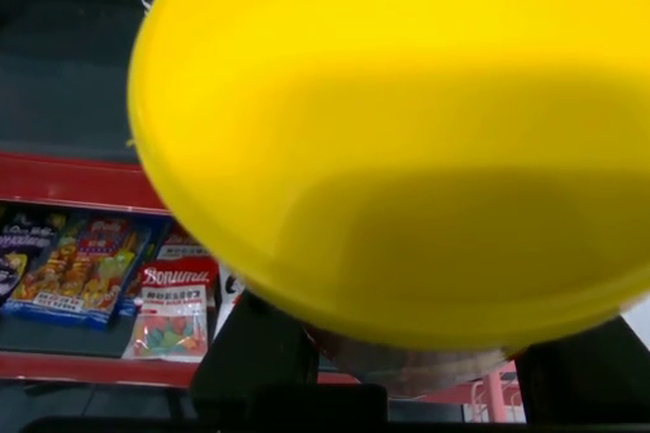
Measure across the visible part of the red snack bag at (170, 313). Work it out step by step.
True size ~ 15.9 cm
Edge pixels: (164, 359), (177, 260)
Size in pixels = sqrt((177 - 164)**2 + (359 - 260)**2) = 100 px
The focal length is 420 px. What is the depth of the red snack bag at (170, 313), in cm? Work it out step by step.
Depth = focal length * true size / size in pixels = 420 * 15.9 / 100 = 66.8 cm
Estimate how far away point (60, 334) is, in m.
0.651
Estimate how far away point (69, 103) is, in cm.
38.4
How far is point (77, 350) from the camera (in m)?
0.642
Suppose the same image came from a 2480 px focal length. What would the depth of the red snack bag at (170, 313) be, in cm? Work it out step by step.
Depth = focal length * true size / size in pixels = 2480 * 15.9 / 100 = 394.3 cm
